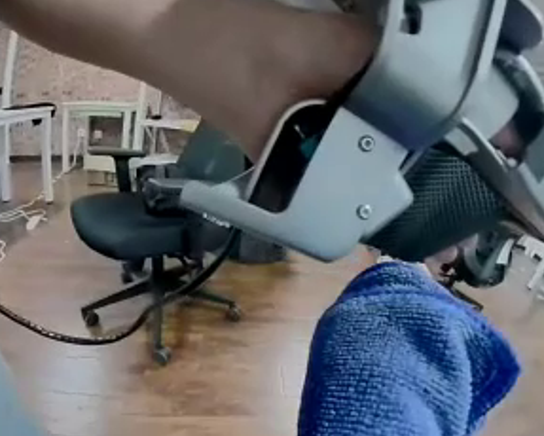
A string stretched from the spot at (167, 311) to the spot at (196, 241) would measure 49 cm.
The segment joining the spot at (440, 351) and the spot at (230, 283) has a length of 161 cm.
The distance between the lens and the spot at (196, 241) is 103 cm.
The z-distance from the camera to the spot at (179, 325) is 124 cm.
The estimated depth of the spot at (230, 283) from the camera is 161 cm.
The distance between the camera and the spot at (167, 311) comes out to 131 cm.
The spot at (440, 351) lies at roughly 6 cm from the camera.
